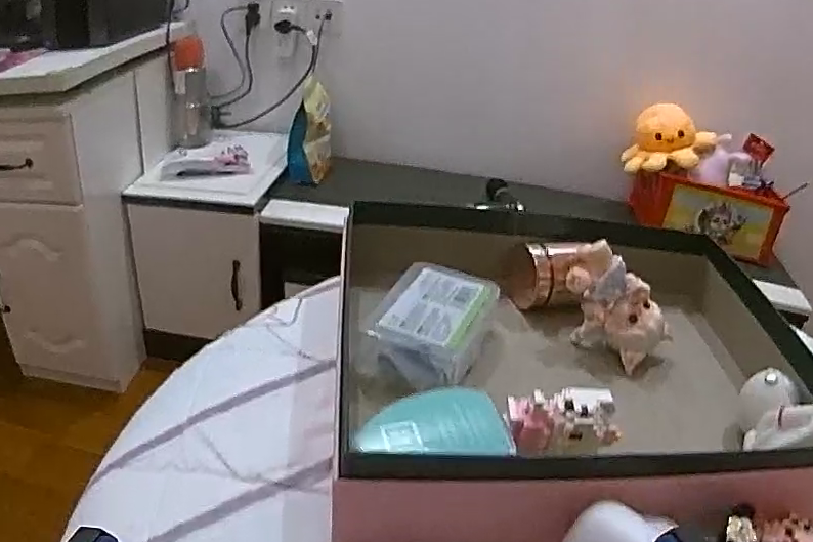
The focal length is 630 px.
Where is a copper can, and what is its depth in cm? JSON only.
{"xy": [536, 271], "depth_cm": 39.8}
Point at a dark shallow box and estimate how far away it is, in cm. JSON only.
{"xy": [678, 464], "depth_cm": 24.9}
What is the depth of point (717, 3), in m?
1.13
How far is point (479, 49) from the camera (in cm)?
129.8
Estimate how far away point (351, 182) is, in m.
1.37
